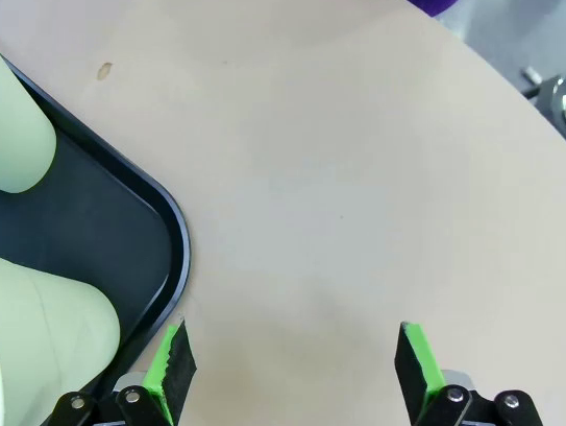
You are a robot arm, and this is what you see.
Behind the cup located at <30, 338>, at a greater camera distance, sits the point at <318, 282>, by 6 inches.
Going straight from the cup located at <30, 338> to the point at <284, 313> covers 7 inches.
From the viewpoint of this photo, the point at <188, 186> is 10 inches away.
